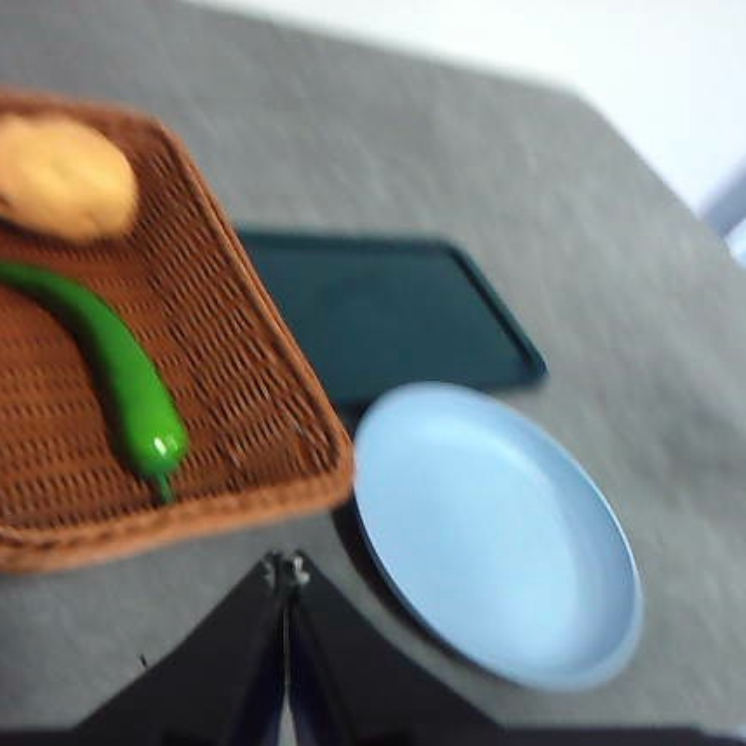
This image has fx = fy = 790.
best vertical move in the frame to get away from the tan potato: down
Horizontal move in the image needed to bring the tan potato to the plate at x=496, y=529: right.
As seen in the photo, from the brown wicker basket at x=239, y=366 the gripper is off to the right.
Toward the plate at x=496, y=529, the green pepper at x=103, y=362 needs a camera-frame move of 221mm to the right, 97mm down and 99mm forward.
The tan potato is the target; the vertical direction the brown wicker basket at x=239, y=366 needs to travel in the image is up.
